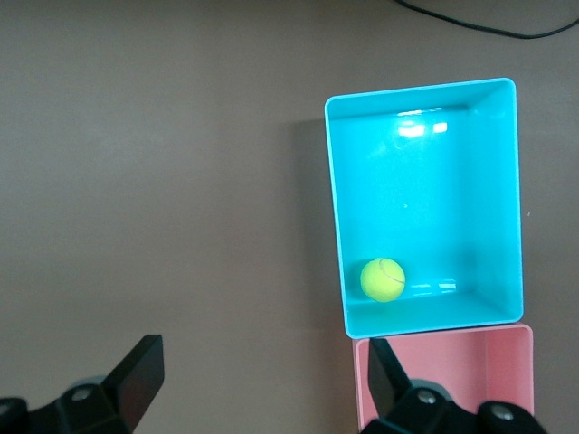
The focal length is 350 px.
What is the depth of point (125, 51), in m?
0.527
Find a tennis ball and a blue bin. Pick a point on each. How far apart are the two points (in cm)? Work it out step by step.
Tennis ball: at (383, 279), depth ≈ 50.9 cm
Blue bin: at (425, 157), depth ≈ 54.2 cm
Gap across the image ≈ 19.8 cm
Depth gap = 54.2 − 50.9 = 3.3 cm
Straight-line distance = √(gap across the image² + depth gap²) = √(19.8² + 3.3²) = 20.1 cm
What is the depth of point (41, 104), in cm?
53.6
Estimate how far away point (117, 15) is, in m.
0.521
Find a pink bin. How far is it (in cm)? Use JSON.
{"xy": [483, 363], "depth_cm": 57.6}
